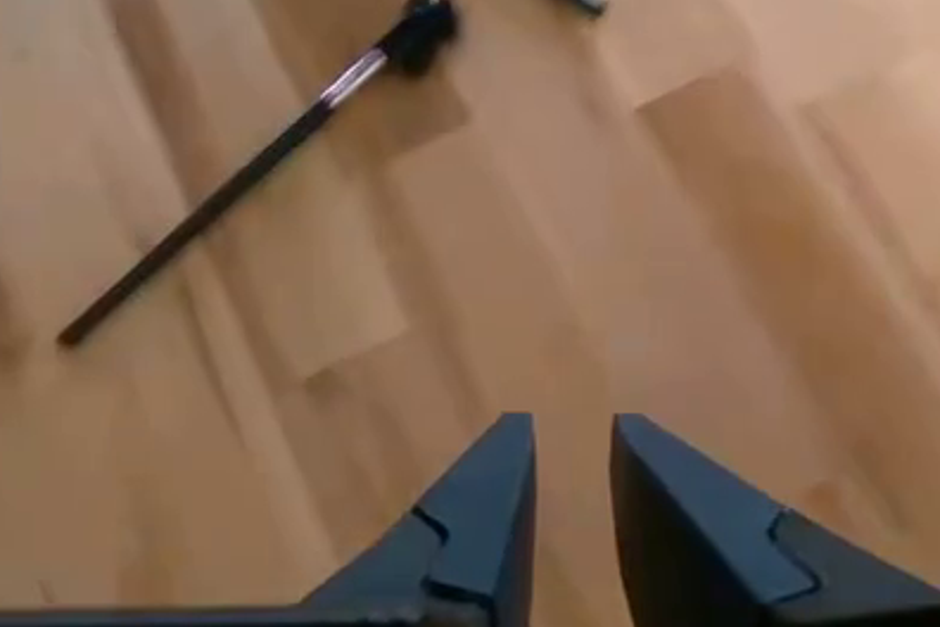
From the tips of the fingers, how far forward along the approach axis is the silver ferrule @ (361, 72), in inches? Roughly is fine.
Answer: 6in.
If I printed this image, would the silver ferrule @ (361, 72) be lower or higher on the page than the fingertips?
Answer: Higher.
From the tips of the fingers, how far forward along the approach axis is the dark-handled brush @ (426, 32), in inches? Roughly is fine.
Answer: 6in.
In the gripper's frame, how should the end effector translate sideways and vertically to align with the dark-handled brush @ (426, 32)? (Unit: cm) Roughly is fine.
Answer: 4cm left, 5cm up.
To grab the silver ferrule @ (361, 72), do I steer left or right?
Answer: Left.
